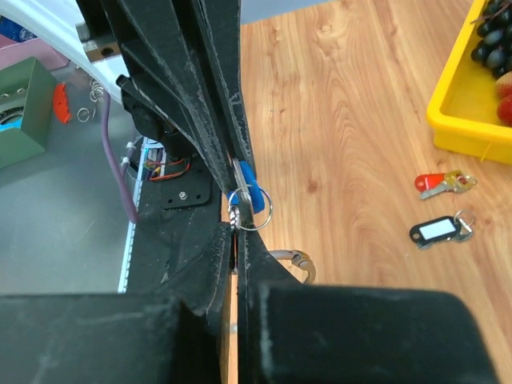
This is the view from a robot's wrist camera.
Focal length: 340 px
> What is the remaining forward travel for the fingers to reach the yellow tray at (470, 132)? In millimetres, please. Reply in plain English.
167 millimeters from the fingertips.
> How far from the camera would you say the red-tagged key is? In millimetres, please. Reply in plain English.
It's 372 millimeters away.
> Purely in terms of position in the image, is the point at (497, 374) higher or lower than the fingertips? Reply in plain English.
In the image, the point at (497, 374) appears lower than the fingertips.
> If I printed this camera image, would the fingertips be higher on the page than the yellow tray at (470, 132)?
No.
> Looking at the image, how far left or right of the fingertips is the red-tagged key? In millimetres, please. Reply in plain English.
Roughly 214 millimeters right.
